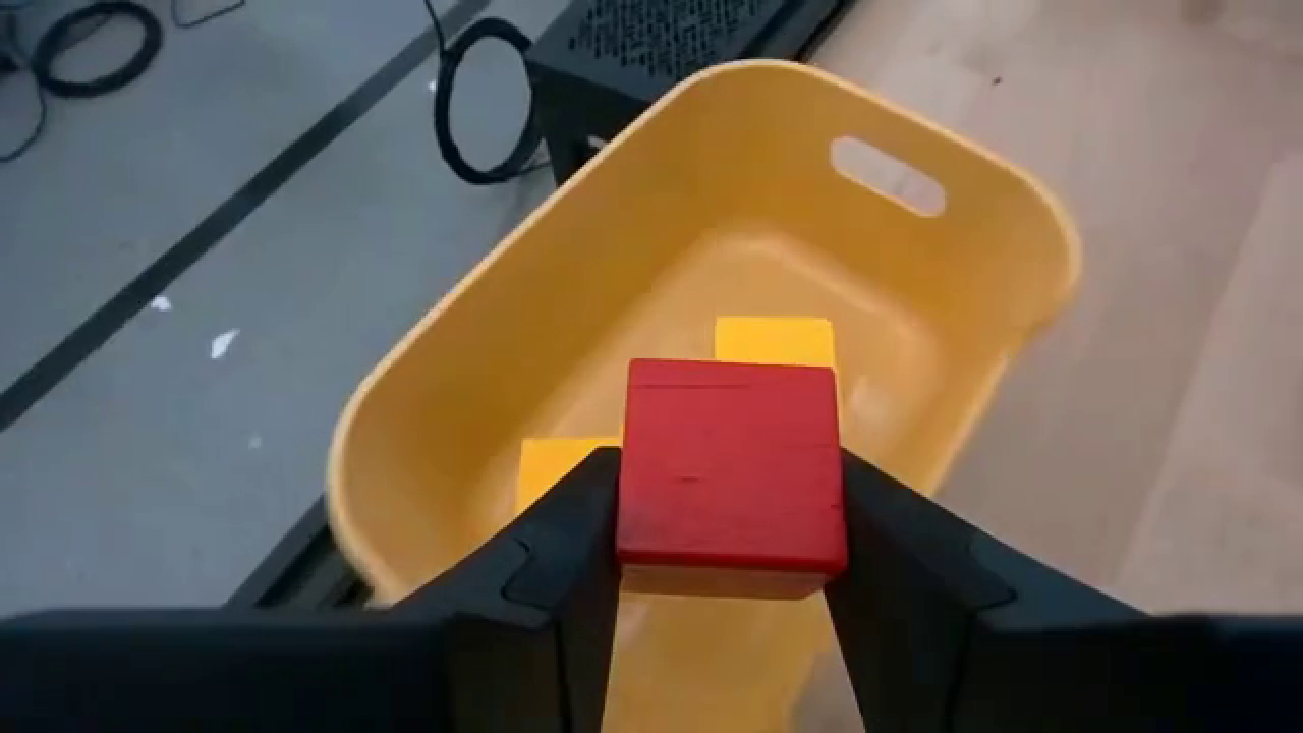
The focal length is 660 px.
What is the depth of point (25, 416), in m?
1.109
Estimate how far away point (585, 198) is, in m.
0.152
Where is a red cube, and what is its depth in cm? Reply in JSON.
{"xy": [735, 467], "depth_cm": 9.3}
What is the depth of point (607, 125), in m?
0.673
